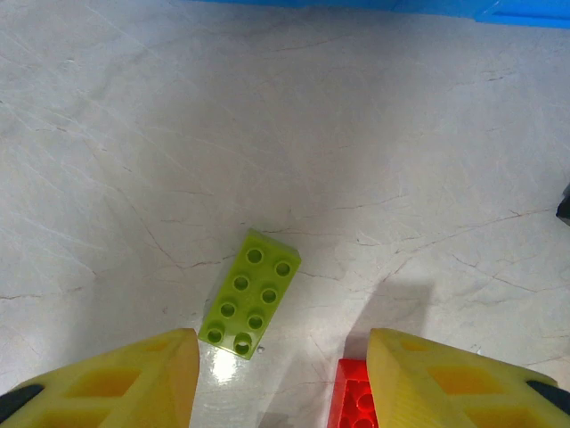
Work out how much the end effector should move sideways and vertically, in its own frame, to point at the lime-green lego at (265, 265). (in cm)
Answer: 0.8 left, 3.0 down
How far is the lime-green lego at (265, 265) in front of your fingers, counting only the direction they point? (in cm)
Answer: 8.3
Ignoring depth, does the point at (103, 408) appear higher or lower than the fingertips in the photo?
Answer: lower
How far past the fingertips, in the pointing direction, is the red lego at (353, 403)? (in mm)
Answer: 61
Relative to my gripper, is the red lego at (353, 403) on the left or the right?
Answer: right
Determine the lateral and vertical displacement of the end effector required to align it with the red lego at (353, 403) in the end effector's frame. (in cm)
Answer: 4.0 right, 10.8 down
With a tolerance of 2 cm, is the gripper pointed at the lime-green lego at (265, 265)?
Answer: no
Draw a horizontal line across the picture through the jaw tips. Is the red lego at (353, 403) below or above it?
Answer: below
